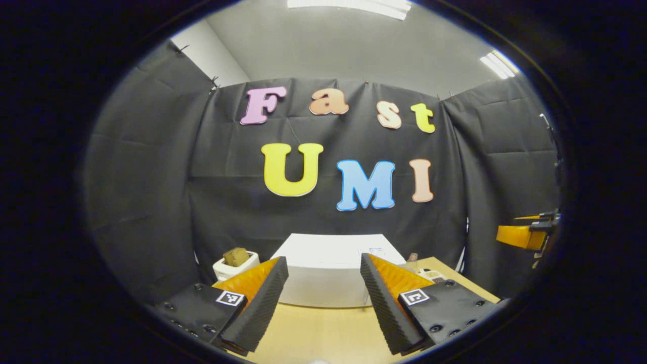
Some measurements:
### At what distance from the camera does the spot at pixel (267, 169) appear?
82.2cm.

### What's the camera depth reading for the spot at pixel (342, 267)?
40.9cm.

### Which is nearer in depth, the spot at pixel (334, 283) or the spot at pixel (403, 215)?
The spot at pixel (334, 283).

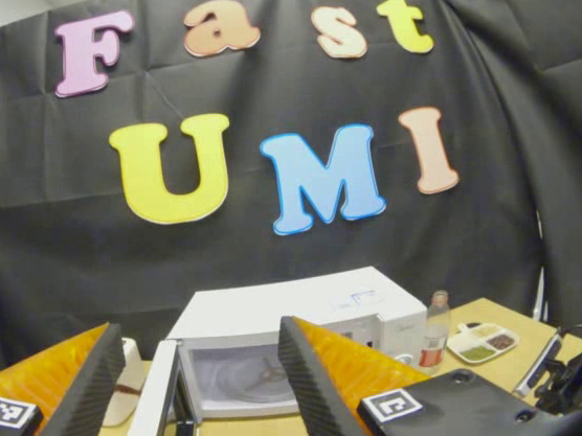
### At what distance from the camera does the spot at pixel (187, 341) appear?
49.1cm.

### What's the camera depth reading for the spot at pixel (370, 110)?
99.3cm.

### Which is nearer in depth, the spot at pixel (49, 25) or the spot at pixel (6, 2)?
The spot at pixel (49, 25).

